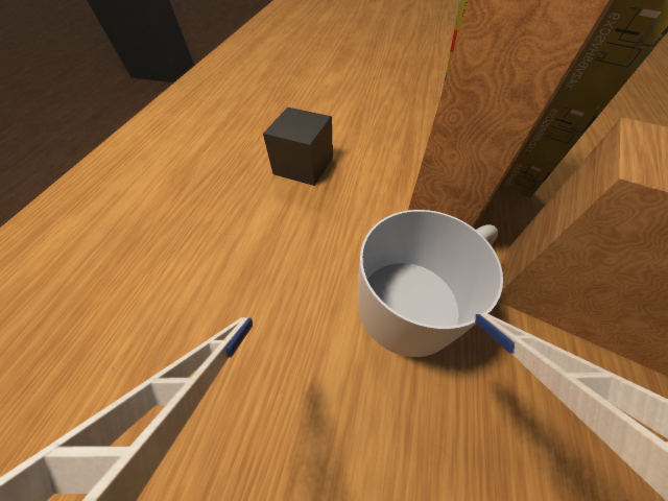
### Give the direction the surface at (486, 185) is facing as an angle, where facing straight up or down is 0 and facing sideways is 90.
approx. 90 degrees

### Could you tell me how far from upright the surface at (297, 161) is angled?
approx. 0 degrees

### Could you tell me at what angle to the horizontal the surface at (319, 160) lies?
approx. 90 degrees

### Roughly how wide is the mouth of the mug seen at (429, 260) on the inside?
approx. 81 millimeters

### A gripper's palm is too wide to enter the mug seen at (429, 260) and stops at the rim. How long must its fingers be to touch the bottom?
approx. 64 millimeters

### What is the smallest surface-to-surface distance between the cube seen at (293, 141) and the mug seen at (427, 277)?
approx. 119 millimeters

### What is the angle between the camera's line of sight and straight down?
approx. 35 degrees

